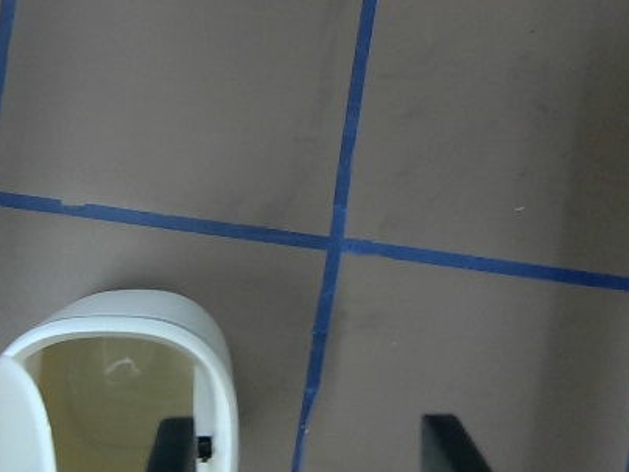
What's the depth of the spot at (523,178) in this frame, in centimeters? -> 51.3 centimeters.
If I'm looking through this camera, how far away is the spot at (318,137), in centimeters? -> 49.4 centimeters.
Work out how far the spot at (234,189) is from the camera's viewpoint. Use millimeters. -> 491 millimeters.
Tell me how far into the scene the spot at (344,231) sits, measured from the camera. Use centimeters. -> 50.2 centimeters.
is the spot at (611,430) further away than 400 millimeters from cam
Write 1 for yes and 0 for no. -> 1
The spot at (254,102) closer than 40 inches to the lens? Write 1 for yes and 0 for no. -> 1
